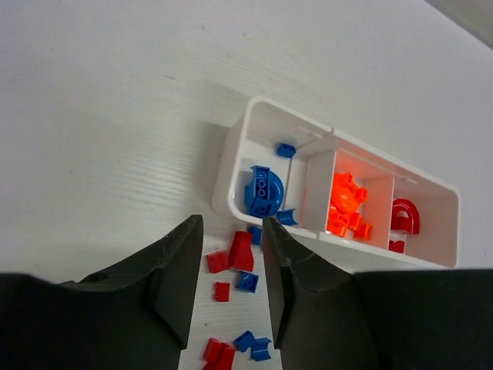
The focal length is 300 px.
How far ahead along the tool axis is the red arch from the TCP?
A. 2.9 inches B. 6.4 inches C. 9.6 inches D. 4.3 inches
D.
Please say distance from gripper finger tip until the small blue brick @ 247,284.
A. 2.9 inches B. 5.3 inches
B.
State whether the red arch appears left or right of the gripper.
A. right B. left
A.
